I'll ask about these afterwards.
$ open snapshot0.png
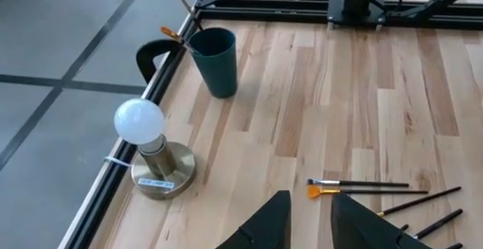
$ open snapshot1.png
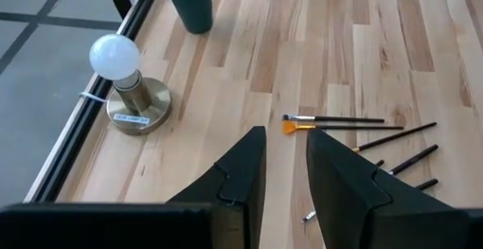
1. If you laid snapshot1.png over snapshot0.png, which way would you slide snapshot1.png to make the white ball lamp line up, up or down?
down
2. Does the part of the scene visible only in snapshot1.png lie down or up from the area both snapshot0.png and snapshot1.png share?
down
